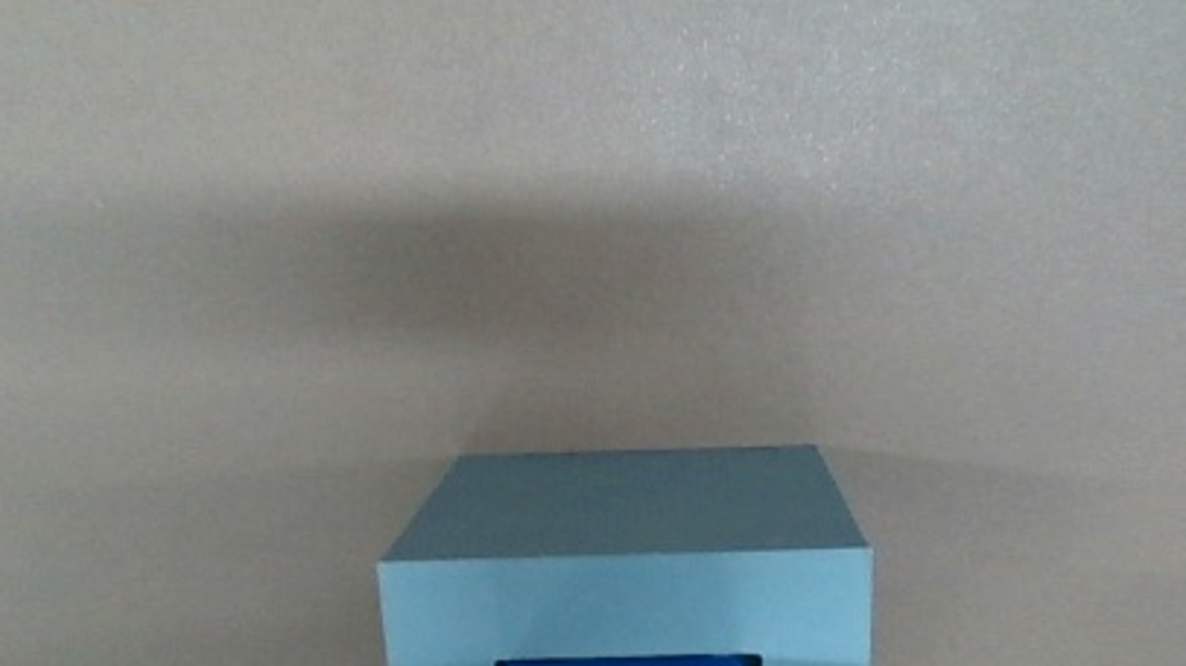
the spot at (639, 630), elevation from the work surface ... 78 millimetres.
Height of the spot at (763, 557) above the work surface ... 78 millimetres.
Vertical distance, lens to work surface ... 270 millimetres.
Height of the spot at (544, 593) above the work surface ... 78 millimetres.
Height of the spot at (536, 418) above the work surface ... 0 millimetres.
